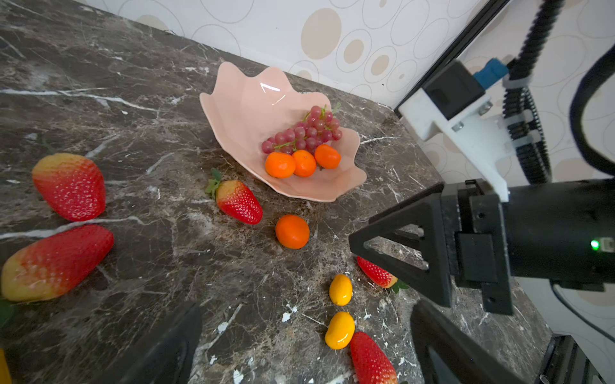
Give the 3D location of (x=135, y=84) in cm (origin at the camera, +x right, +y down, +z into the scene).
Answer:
(-23.6, -13.9, 29.9)

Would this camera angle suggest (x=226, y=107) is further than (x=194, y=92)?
No

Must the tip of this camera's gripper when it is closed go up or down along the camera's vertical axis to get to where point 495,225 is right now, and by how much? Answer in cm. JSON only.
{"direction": "up", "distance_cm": 3.4}

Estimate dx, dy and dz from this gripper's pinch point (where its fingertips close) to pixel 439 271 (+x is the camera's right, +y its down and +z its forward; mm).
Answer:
(87, -3, 43)

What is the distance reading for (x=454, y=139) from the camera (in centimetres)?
14.8

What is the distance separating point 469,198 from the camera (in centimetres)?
13.6

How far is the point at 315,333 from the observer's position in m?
0.234

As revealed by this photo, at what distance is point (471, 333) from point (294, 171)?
377 mm

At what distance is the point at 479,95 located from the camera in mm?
140

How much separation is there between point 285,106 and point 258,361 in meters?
0.348

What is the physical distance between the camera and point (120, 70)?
11.79 inches

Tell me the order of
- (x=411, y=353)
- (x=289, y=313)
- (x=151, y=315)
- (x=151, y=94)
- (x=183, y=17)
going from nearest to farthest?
1. (x=151, y=315)
2. (x=289, y=313)
3. (x=411, y=353)
4. (x=151, y=94)
5. (x=183, y=17)

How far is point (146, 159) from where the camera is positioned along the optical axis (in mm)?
250

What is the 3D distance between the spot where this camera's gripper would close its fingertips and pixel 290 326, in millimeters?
156

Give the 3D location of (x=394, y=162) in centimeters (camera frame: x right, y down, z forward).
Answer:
(23.1, -7.1, 55.7)

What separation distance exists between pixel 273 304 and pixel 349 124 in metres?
0.447

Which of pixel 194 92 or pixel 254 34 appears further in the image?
pixel 254 34

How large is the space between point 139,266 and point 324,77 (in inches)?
23.38

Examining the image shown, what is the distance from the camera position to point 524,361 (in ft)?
1.235

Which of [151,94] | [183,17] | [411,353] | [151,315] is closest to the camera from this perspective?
[151,315]

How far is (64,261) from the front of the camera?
151 mm

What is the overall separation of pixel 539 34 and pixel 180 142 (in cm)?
33.9

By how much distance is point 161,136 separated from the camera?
27.4 centimetres

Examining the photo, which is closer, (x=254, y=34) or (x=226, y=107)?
(x=226, y=107)

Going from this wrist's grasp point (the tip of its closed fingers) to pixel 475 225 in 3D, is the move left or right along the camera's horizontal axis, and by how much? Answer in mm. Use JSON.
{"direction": "right", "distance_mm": 98}

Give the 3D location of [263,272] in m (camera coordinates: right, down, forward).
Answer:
(-0.047, 0.086, 0.243)

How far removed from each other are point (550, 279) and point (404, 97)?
780 millimetres
